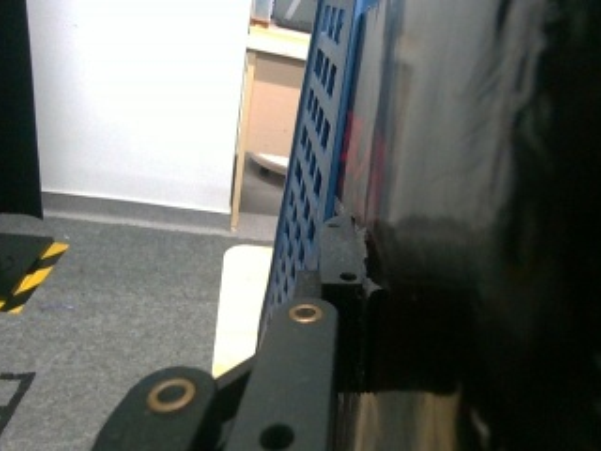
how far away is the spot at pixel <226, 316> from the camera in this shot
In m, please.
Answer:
0.370 metres
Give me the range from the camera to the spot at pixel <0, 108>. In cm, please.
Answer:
113.1 centimetres
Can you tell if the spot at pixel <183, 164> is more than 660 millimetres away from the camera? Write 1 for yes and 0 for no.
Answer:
1
